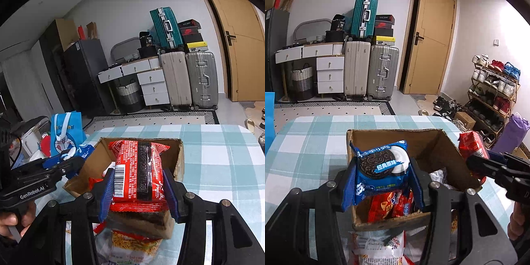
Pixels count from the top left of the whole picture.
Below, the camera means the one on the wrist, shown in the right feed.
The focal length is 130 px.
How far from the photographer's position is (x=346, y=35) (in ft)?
4.46

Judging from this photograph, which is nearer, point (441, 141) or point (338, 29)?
point (441, 141)

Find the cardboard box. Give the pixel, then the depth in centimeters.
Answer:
(430, 143), 35.5 centimeters

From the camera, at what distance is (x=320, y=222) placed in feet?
0.13

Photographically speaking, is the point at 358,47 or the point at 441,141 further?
the point at 358,47

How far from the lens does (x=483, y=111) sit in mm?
1743

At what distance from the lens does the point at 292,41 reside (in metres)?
1.25

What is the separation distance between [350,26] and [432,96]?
2385mm

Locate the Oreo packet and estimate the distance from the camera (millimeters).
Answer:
(382,163), 98 millimeters

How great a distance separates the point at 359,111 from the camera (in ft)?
5.09

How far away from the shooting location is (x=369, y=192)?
0.309 feet

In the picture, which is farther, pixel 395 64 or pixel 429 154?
pixel 395 64

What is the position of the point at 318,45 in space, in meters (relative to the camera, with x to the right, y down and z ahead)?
(-1.126, -1.286, 1.242)

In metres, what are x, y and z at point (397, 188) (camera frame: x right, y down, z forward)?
(0.001, 0.047, 0.099)

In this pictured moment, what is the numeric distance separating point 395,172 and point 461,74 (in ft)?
10.01

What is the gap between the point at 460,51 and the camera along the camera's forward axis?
2237 millimetres

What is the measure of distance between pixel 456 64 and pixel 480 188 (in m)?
3.12

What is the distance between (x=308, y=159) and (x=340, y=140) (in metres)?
0.14

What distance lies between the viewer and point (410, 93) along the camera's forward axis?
2767mm
